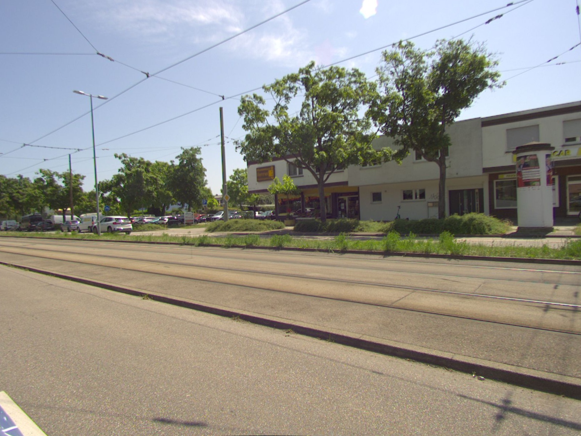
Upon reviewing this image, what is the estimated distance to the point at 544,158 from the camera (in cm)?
1755

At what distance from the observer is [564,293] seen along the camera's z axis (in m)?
5.89

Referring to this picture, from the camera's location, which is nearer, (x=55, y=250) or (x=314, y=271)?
(x=314, y=271)

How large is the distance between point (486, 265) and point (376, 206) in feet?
76.6

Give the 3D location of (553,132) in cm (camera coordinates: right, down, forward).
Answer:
(1581, -505, 2294)

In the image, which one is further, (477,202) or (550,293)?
(477,202)

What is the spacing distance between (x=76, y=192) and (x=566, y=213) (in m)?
57.7

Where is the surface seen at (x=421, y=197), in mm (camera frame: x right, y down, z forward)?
(10500, -1607, 29890)

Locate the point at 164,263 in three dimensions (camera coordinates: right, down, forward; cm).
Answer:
(-411, 145, 1157)

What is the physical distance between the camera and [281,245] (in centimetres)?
1370

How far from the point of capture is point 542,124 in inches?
915

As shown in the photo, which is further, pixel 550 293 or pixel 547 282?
pixel 547 282

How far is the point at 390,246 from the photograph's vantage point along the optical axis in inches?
437

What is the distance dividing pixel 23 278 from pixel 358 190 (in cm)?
2722

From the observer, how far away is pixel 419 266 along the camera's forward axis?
9.12m

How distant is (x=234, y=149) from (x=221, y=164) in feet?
20.5

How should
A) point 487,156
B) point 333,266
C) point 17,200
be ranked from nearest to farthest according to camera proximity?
1. point 333,266
2. point 487,156
3. point 17,200

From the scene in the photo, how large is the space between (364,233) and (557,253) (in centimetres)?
1288

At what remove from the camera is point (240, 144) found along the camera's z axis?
83.5 feet

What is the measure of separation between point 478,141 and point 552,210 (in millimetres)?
8929

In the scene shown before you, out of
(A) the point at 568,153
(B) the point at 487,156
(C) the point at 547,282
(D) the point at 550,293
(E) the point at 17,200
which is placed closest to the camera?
(D) the point at 550,293

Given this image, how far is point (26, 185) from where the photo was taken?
63.7 metres

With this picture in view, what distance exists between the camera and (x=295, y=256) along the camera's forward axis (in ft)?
39.8
